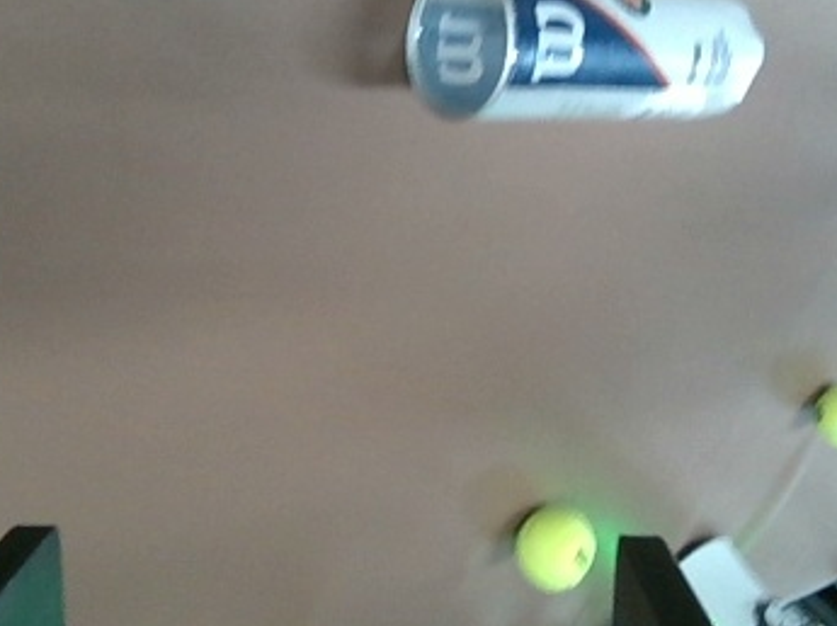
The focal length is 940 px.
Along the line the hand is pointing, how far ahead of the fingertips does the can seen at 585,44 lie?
12 inches
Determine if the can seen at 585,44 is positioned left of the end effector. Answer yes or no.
no
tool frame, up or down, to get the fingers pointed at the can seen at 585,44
up
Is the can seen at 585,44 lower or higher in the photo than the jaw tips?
higher
